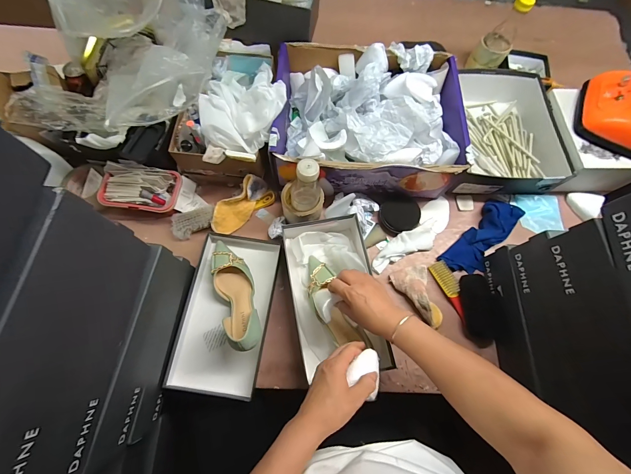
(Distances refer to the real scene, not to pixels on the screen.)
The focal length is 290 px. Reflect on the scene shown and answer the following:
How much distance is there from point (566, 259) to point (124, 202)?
2.660 ft

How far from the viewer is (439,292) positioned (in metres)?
0.63

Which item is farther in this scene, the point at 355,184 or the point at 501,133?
the point at 501,133

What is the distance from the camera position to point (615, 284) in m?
0.35

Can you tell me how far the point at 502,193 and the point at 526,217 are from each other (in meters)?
0.08

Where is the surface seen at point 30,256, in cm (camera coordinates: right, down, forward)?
(-24.3, 1.7, 24.4)

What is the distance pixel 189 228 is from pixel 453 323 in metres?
0.60

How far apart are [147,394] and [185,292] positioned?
0.17m

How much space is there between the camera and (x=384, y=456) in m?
0.34

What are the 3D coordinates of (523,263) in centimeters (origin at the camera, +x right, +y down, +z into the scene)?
(38.1, 4.9, 52.7)

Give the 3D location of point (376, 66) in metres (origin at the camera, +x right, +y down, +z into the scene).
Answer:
(0.135, -0.373, 0.630)

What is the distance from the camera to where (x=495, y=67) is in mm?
780

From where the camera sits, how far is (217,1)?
61.3 cm

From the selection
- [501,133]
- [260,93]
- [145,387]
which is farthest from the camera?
[501,133]

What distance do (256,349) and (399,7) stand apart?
1078 mm

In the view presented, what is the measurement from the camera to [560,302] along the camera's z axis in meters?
0.44

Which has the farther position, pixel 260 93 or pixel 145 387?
pixel 260 93

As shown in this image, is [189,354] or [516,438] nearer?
[516,438]

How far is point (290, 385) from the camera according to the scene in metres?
0.56

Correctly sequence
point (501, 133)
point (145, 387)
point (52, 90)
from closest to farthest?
point (145, 387) → point (52, 90) → point (501, 133)

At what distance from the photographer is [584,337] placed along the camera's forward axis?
39.9cm

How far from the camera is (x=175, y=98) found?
0.60m

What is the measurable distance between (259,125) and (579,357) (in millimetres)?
637
